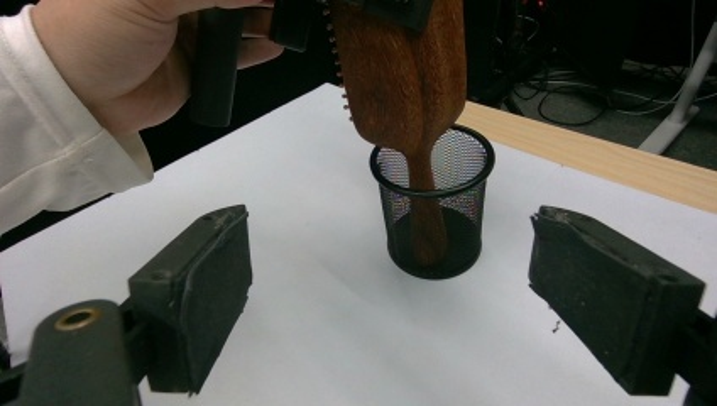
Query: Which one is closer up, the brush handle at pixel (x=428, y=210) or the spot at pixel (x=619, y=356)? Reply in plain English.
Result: The spot at pixel (x=619, y=356) is the nearer one.
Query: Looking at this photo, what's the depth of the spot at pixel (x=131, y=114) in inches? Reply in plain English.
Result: Depth: 7.6 inches.
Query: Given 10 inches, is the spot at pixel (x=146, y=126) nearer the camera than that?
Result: Yes
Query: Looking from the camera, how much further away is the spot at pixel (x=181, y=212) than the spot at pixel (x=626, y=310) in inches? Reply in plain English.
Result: Something like 14.2 inches.
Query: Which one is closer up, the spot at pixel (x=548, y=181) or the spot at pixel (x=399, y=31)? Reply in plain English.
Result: Should be the spot at pixel (x=399, y=31).
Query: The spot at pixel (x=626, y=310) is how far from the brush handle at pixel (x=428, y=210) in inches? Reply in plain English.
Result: It's about 7.4 inches.
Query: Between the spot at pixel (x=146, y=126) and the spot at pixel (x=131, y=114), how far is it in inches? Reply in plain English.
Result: Estimated: 0.5 inches.
